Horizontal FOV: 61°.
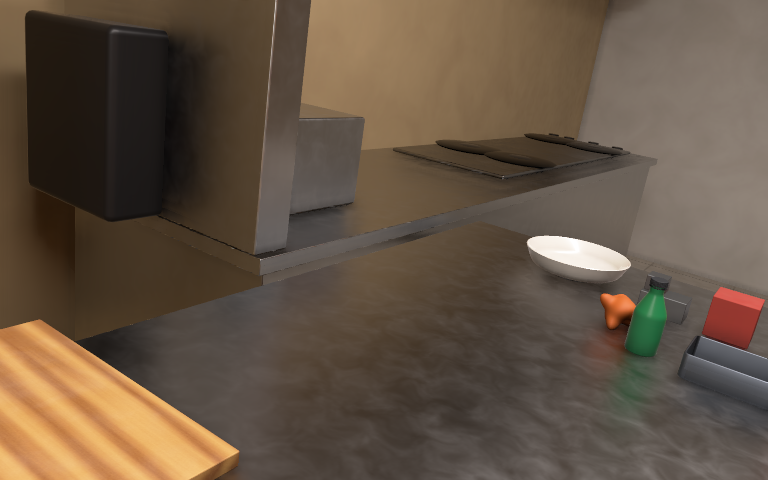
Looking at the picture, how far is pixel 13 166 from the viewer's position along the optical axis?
1.762 metres

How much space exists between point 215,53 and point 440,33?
2.138m

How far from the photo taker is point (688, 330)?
1404 millimetres

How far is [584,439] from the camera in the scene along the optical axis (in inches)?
36.70

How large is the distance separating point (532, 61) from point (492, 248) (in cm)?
284.6

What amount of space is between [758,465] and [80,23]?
58.86 inches

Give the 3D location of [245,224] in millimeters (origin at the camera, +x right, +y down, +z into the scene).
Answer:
(-297, -33, 1387)

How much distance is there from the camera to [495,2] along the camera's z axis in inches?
143.85

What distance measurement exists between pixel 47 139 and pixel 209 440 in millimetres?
1073

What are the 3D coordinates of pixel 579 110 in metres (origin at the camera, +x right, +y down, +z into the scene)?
(1.594, -1.056, 5.281)

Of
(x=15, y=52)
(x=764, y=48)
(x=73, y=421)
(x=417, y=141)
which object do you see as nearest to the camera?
(x=73, y=421)

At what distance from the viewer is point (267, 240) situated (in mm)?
1407

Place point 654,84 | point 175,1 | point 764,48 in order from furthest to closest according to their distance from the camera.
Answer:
point 654,84, point 764,48, point 175,1

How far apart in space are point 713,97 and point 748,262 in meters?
1.258

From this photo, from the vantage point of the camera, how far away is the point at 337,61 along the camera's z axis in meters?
2.712

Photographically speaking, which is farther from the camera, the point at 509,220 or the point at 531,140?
the point at 531,140

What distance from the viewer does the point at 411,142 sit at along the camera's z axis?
3358 millimetres

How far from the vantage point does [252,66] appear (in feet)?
4.264

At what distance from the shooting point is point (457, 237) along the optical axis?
184.6cm

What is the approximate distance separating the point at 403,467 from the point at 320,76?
2.094 m

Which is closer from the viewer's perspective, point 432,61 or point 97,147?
point 97,147

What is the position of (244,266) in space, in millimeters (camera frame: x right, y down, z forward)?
(-304, 58, 1410)

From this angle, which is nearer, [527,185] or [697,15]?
[527,185]
